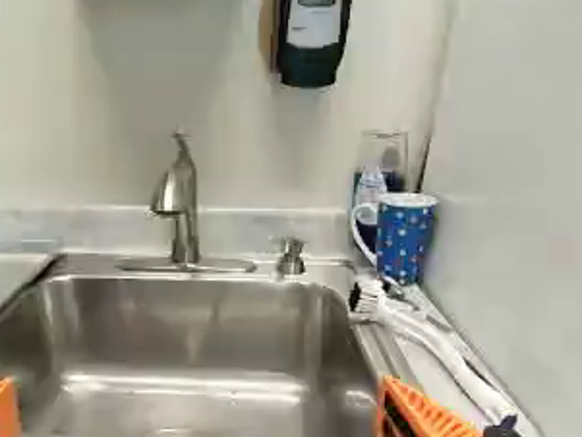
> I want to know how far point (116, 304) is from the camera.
Around 0.790 meters.
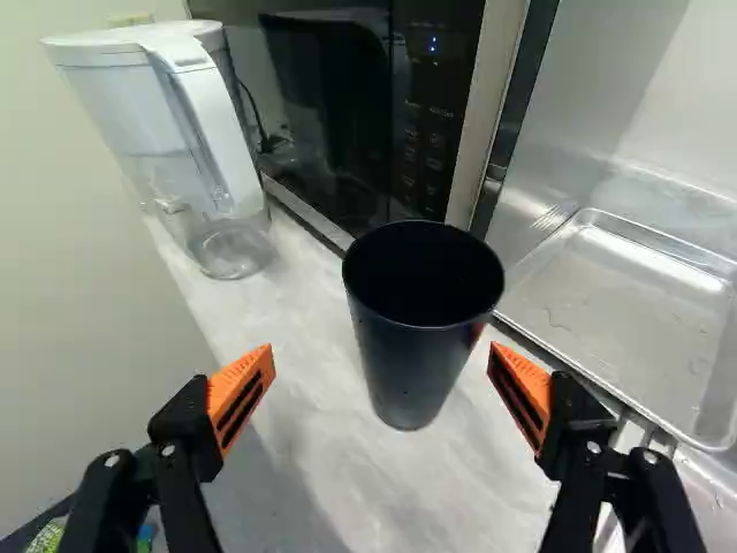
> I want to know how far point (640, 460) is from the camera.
Around 0.098 meters.
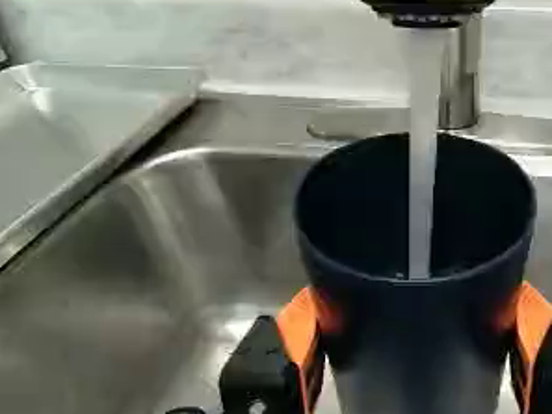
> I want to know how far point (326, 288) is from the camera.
Around 0.127 meters.
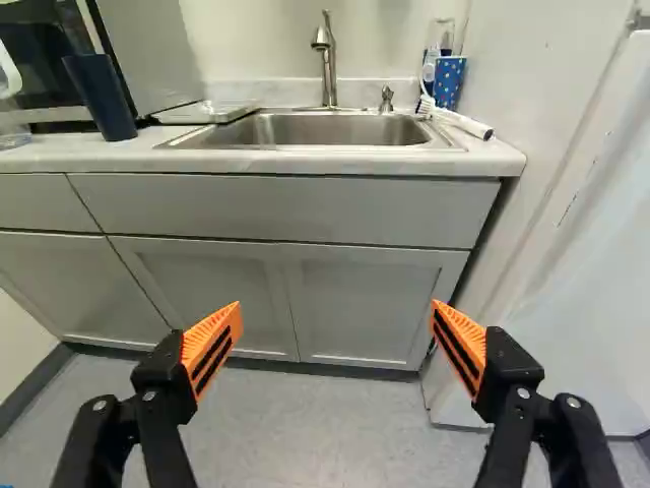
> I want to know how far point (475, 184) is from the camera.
Around 0.451 meters.
